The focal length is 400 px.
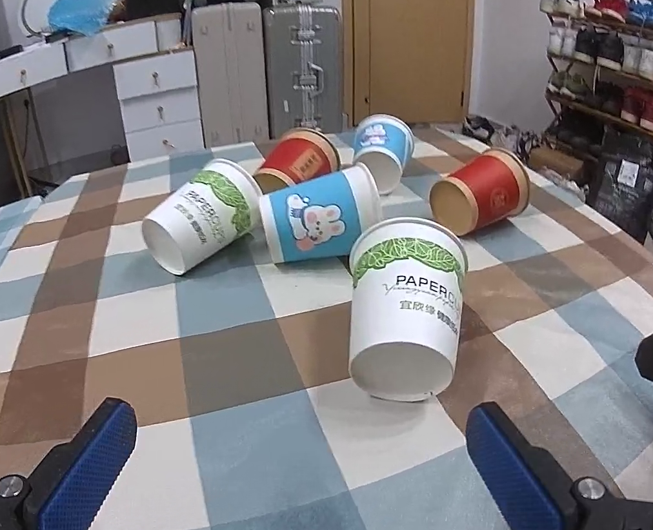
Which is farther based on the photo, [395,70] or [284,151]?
[395,70]

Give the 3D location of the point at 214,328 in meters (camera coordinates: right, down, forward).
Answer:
(-0.081, 0.046, 0.277)

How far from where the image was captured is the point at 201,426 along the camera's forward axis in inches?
8.17

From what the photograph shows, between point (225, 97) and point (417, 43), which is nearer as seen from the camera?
point (225, 97)

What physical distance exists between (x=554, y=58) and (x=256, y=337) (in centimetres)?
229.9

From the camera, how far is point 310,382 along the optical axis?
23.8 centimetres

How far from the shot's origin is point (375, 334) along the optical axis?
0.199m

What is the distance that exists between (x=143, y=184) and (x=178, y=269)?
0.262 meters

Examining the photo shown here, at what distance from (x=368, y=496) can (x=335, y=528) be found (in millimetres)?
24

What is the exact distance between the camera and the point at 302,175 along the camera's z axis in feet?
1.276

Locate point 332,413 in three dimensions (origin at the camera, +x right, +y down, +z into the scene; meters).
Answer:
(0.004, 0.086, 0.218)

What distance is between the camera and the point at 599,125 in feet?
5.458

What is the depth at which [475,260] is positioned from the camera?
0.354 m

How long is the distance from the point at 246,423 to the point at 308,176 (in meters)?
0.259

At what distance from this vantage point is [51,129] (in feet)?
5.708

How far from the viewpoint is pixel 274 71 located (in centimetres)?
158.8

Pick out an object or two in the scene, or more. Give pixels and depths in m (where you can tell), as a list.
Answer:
- green leaf band [406, 255]
- blue rabbit cup [321, 222]: 0.310 m
- checked tablecloth [246, 463]: 0.189 m
